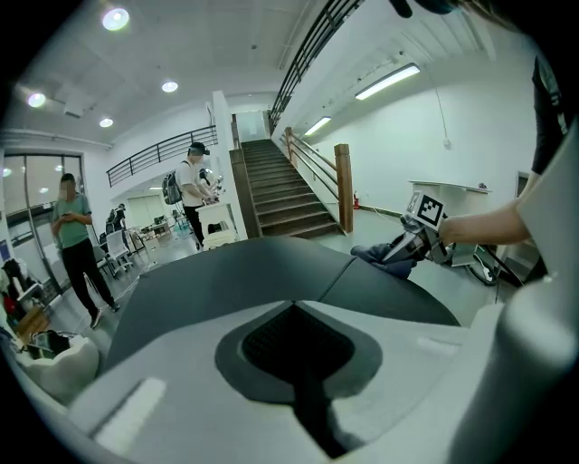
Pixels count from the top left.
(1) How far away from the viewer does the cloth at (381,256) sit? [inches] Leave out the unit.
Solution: 11.6
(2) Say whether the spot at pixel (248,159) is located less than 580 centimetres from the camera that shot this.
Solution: yes
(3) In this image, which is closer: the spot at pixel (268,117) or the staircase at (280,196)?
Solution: staircase at (280,196)
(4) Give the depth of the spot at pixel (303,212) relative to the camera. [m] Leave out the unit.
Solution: 2.361
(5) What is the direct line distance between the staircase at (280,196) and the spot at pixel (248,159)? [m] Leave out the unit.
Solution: 1.928
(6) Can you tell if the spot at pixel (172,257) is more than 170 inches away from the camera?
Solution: no
